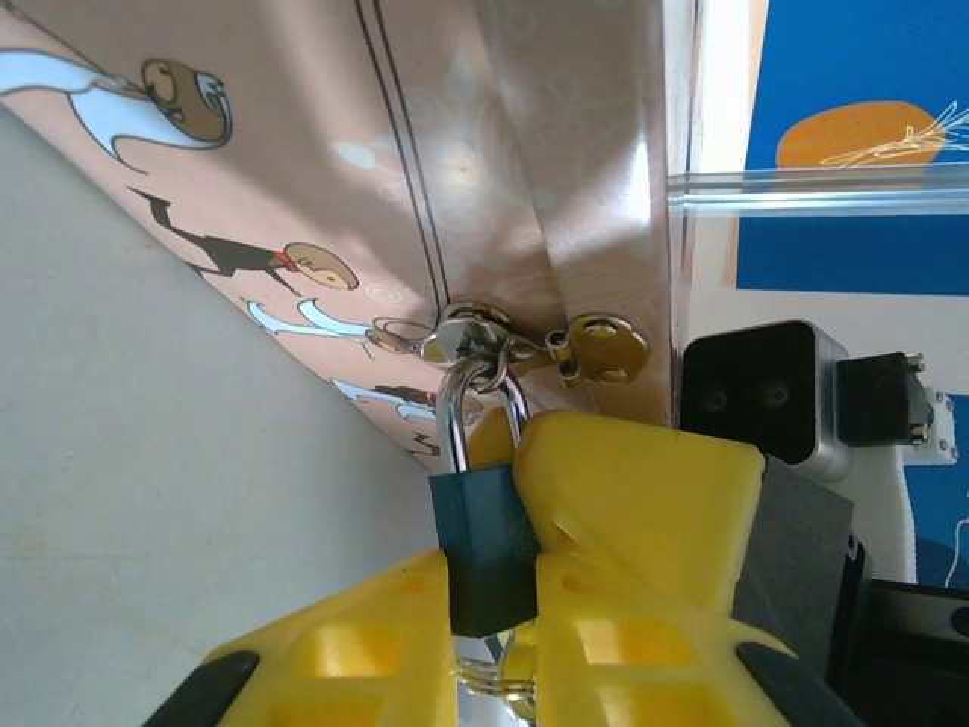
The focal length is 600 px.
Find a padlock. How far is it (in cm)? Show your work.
Location: (486, 536)
Edges: (434, 503), (516, 491)
Apparent size = √((516 − 434)² + (503 − 491)²) = 83 px
Real size ≈ 1.3 cm
Distance from the camera = focal length × real size / apparent size = 600 × 1.3 / 83 = 9.4 cm
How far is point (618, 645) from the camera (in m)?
0.071
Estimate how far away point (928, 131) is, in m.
0.613
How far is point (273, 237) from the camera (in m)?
0.092
